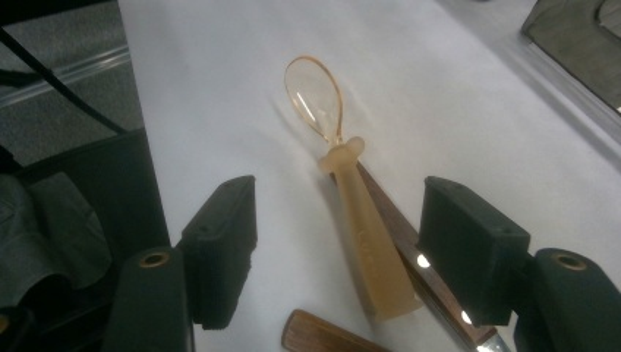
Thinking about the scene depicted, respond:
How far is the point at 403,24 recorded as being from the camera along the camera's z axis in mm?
219

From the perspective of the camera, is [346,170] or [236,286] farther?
[346,170]

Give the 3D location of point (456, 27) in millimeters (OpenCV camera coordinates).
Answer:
(99, -101, 215)

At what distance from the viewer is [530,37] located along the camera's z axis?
201mm

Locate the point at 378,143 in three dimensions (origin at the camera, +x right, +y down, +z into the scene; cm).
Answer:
(3.8, -1.8, 17.8)

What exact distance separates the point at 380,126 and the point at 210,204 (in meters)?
0.124

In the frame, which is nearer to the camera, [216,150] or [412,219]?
[412,219]

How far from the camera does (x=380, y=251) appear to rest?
0.450 ft

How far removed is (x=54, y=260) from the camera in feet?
0.668

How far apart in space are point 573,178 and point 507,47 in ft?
0.308

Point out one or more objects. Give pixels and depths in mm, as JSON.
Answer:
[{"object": "spoon", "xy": [352, 206], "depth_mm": 146}]

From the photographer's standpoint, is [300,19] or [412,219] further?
[300,19]

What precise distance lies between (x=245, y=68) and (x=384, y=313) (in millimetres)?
167

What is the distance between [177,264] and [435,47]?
207 millimetres

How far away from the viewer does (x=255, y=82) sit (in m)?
0.204

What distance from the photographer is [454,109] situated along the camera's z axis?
0.185 metres

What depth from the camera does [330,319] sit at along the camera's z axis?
139mm

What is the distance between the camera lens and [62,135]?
3.300 ft
